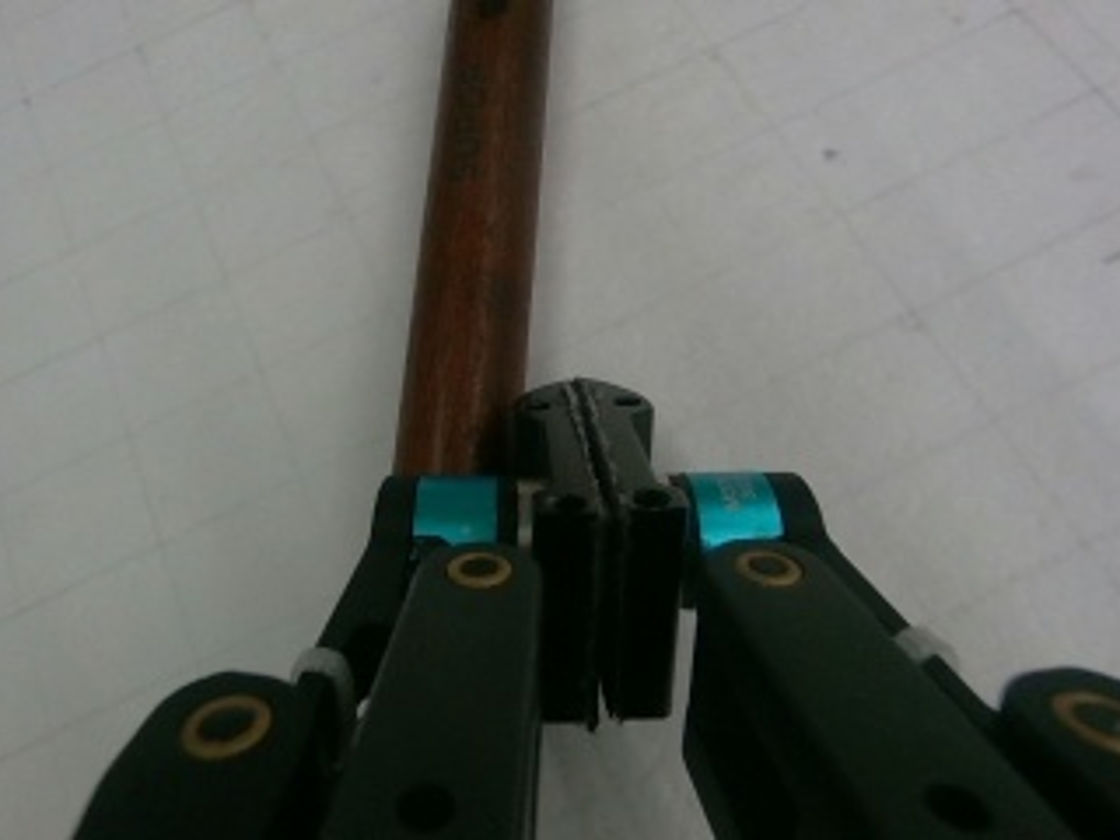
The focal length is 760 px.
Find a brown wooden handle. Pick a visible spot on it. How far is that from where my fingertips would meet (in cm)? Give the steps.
Where the fingertips would meet: at (556, 463), depth ≈ 11.2 cm
Brown wooden handle: at (474, 281), depth ≈ 9.4 cm
Forward = object depth − fingertip depth = 9.4 − 11.2 = -1.8 cm
Right of the fingertips ≈ -1.1 cm
Down from the fingertips ≈ -2.4 cm
Total distance = √(forward² + right² + down²) = √((-1.8)² + (-1.1)² + (-2.4)²) = 3.2 cm
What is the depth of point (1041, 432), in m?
0.105
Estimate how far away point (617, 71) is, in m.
0.134
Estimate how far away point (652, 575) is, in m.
0.074
